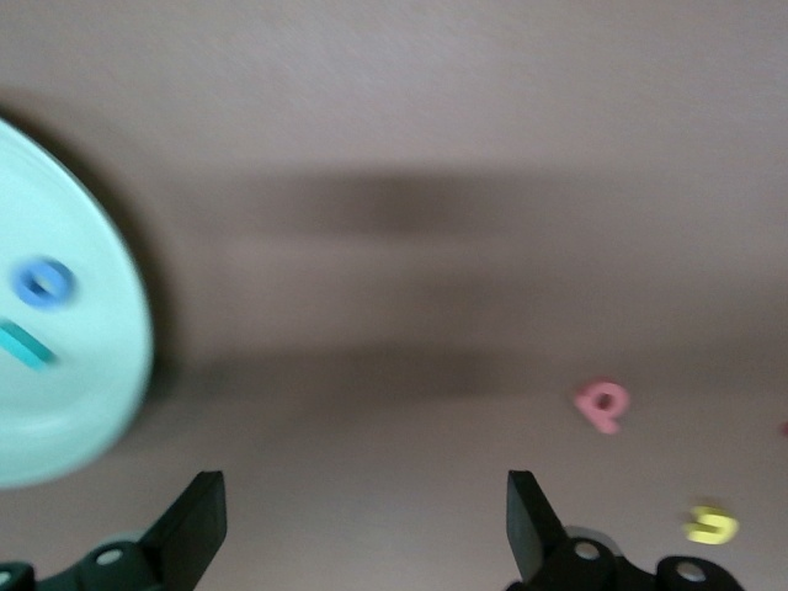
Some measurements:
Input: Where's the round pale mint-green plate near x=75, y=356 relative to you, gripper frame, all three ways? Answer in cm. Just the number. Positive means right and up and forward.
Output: [-15.6, +2.7, +8.2]
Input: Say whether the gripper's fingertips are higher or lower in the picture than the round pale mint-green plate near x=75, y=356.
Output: lower
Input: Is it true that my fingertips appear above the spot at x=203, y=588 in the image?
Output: yes
